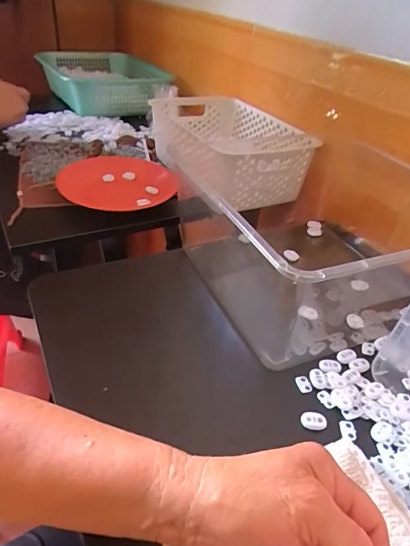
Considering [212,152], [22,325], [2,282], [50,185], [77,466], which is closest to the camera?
[77,466]

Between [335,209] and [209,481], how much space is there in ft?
1.777

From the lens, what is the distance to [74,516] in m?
0.240

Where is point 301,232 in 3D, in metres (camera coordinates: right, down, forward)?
(0.157, -0.065, 0.645)

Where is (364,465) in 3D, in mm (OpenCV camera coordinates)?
(125, 151, 311)

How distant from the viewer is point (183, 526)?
0.709 feet

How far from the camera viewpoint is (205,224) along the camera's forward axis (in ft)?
2.047

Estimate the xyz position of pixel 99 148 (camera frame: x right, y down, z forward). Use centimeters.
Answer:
(-22.3, -26.2, 83.6)

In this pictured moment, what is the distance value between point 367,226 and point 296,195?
135 millimetres

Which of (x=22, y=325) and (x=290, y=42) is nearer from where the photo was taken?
(x=290, y=42)

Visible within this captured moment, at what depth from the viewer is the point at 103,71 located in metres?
1.268

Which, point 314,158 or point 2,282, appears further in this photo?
point 2,282

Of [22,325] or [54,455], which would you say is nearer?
[54,455]

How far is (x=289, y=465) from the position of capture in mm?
220

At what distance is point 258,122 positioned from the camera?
81.4cm

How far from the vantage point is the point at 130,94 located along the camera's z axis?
100.5 cm

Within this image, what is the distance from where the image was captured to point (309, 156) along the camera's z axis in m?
0.683

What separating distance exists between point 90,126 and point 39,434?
33.59 inches

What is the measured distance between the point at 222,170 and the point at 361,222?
9.87 inches

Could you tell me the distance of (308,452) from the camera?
0.757 ft

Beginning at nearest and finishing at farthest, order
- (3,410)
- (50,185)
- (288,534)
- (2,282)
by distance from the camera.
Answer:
1. (288,534)
2. (3,410)
3. (50,185)
4. (2,282)

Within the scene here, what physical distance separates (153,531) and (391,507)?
0.179 metres

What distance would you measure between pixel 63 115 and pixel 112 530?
95.7 cm
